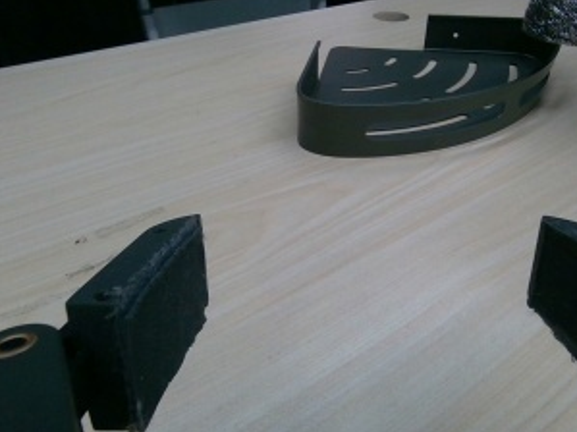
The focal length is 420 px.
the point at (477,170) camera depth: 276 mm
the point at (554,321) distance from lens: 87 mm
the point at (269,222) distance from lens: 251 mm
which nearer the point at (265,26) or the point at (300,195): The point at (300,195)
